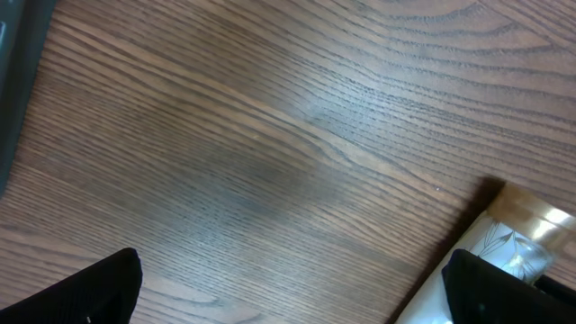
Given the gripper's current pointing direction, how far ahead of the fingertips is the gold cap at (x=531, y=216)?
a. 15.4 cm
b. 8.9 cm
b

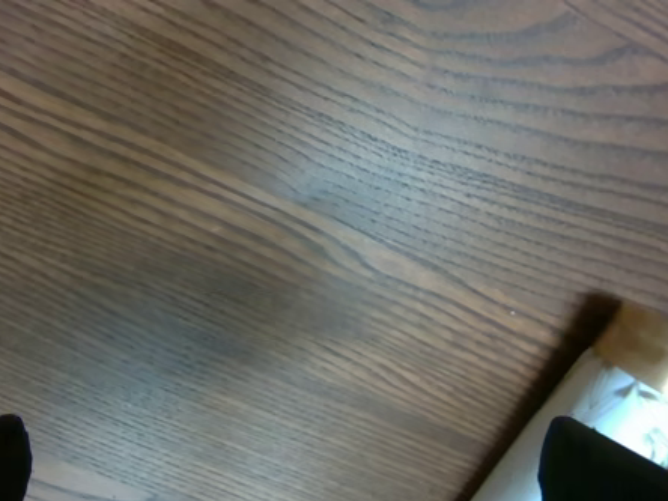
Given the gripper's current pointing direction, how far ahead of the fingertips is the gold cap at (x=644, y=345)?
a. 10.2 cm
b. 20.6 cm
a

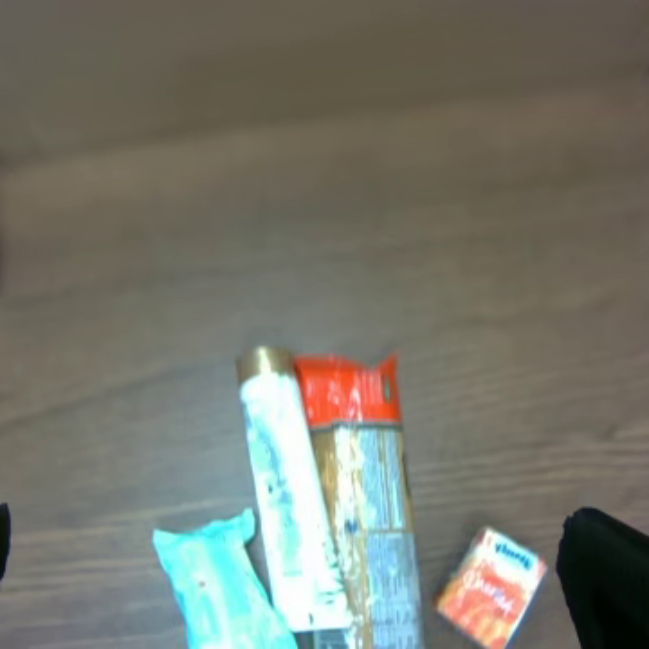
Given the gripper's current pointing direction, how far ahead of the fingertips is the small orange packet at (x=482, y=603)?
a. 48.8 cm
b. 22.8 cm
b

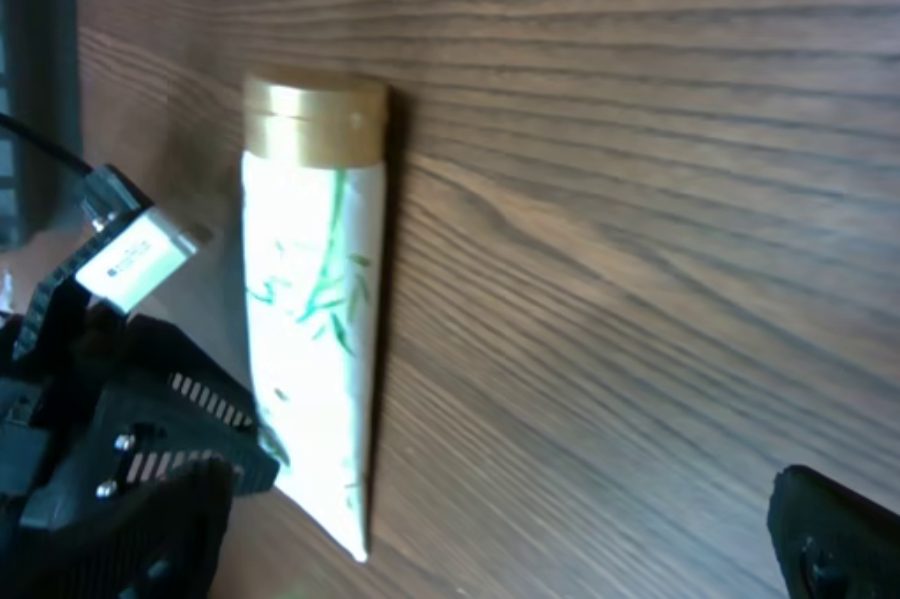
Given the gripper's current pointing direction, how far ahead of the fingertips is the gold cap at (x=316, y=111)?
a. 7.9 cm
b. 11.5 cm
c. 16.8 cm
b

